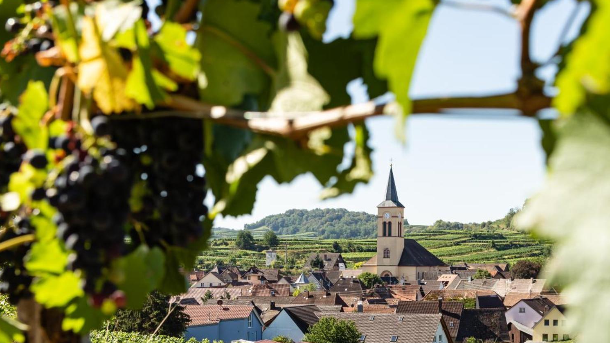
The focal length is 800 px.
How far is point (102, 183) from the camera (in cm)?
79.4
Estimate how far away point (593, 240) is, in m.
0.764
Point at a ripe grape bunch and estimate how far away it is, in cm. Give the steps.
Pixel: (90, 210)
Endpoints: (70, 132), (100, 303)
Apparent size = sqrt((100 - 70)^2 + (303 - 132)^2) = 174 px
Physical size: about 17.2 cm
Depth = focal length * physical size / apparent size = 800 * 17.2 / 174 = 79.1 cm
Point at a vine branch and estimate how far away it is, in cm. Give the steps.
Pixel: (349, 112)
Endpoints: (169, 105), (548, 102)
Apparent size = sqrt((548 - 169)^2 + (105 - 102)^2) = 379 px
Physical size: about 36.9 cm
Depth = focal length * physical size / apparent size = 800 * 36.9 / 379 = 77.9 cm
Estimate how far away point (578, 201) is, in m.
0.764
